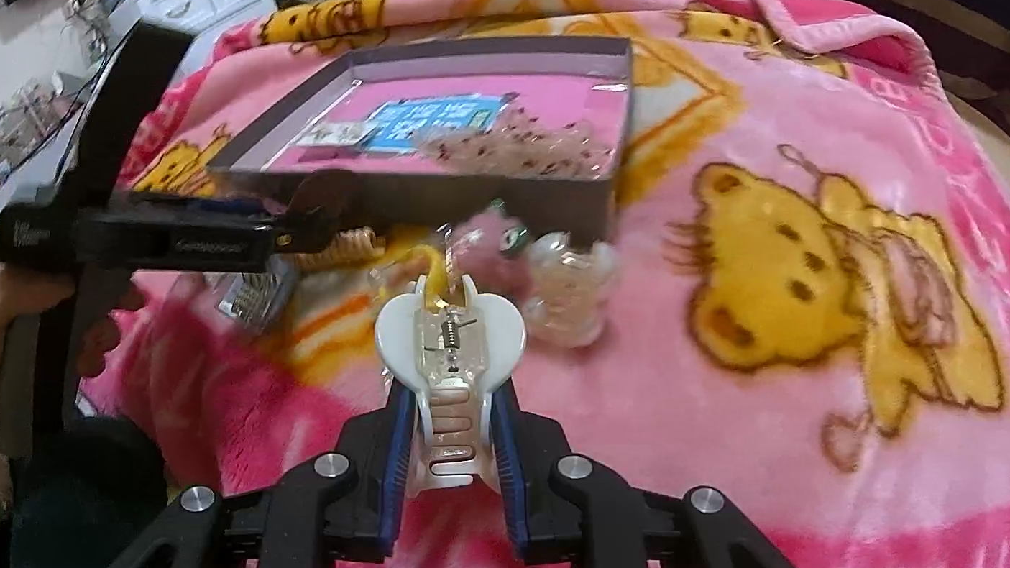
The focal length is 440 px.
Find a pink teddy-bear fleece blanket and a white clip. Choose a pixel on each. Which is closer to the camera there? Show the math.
Pink teddy-bear fleece blanket: pixel (816, 339), depth ~ 14.2 cm
White clip: pixel (453, 356), depth ~ 11.5 cm
Depths: 11.5 < 14.2
Closer to the camera: white clip
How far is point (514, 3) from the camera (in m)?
0.475
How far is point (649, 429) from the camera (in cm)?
14.6
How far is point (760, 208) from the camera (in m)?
0.207
